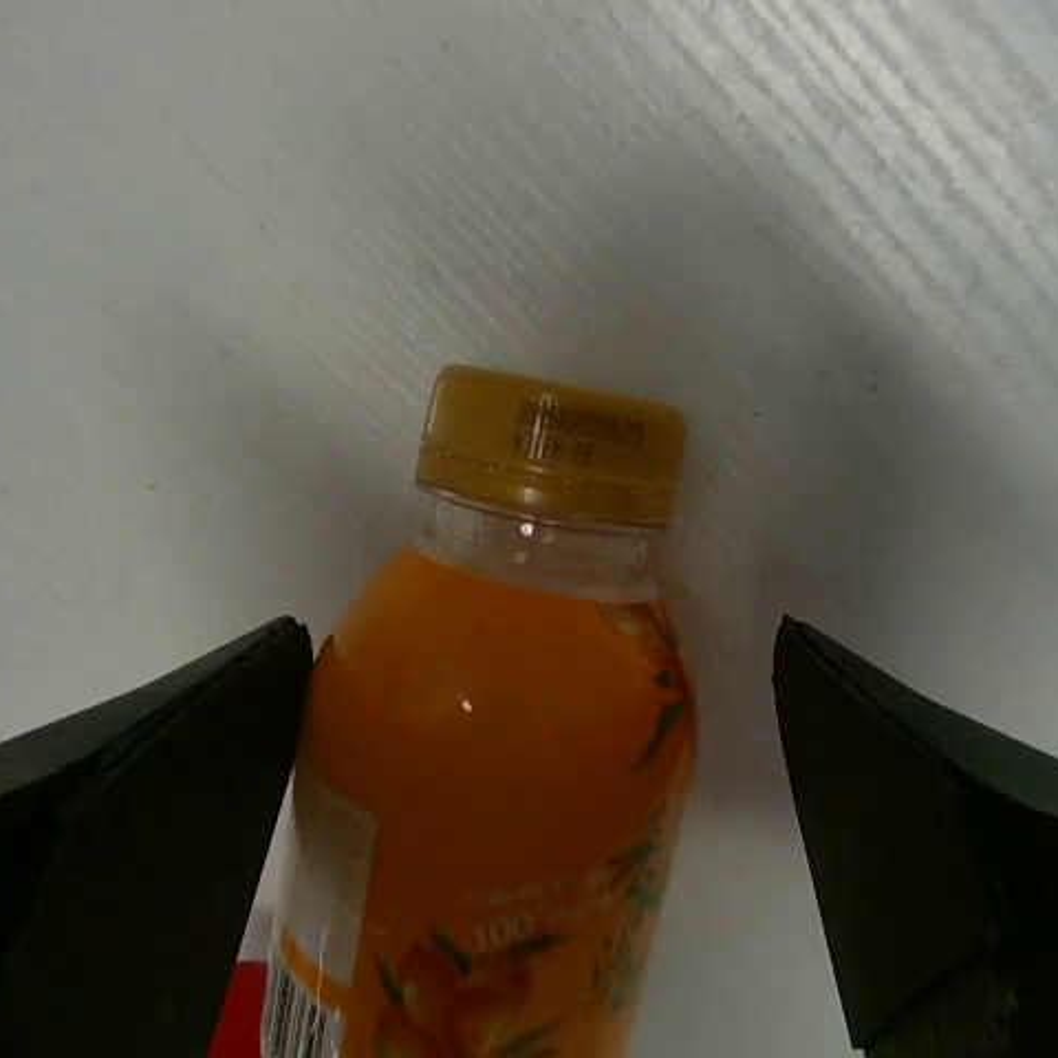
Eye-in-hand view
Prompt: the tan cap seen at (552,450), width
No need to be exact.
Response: 18mm

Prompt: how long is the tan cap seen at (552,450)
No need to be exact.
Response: 38mm

